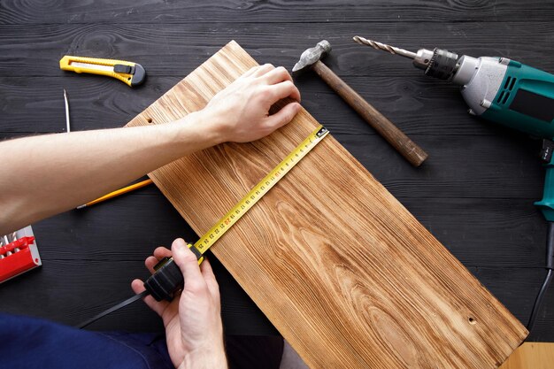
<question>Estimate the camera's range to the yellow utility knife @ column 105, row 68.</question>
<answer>70.4 cm</answer>
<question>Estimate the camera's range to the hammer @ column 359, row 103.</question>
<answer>64.8 cm</answer>
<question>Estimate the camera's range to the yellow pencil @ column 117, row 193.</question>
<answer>66.9 cm</answer>
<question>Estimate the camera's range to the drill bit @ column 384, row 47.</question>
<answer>64.1 cm</answer>
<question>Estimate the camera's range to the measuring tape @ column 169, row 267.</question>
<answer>54.2 cm</answer>
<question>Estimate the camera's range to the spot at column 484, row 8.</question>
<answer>68.0 cm</answer>
